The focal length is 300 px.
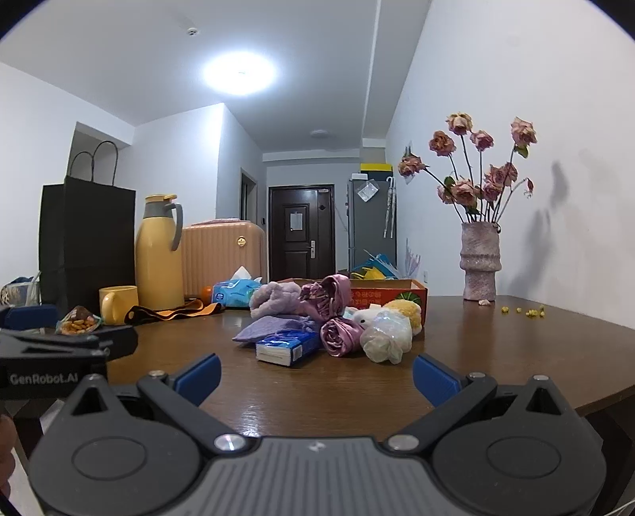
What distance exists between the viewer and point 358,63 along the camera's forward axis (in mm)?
2190

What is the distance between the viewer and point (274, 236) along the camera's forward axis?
5141 mm

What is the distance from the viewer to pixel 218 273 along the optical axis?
0.85 m

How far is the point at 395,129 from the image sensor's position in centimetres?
291.5

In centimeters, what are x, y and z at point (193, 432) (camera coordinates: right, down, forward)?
(-2.9, 3.4, 5.8)

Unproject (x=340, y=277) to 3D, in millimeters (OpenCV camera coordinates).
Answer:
(28, -12, 389)

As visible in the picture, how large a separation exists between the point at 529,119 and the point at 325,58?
222.1 cm

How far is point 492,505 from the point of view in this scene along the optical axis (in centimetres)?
3.3

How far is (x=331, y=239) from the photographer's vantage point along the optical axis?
508.5cm

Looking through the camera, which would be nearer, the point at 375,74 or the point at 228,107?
the point at 375,74

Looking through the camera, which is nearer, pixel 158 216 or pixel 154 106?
pixel 158 216

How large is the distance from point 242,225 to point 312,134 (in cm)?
381.0

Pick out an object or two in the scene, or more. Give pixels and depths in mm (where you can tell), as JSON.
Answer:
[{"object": "flat purple cloth", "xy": [270, 330], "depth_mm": 414}, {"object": "fluffy lilac towel", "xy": [276, 299], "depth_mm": 438}, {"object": "blue tissue pack", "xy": [288, 348], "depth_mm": 340}, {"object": "orange cardboard box", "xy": [391, 293]}, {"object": "yellow plush", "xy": [405, 309]}]

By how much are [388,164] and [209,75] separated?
240.9 cm

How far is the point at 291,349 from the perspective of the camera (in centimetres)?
34.1

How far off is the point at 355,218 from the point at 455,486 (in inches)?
134.76

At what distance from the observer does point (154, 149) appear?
292.1 cm

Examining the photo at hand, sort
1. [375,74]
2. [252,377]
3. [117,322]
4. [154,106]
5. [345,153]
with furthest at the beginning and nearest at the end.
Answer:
[345,153] > [154,106] > [375,74] > [117,322] > [252,377]
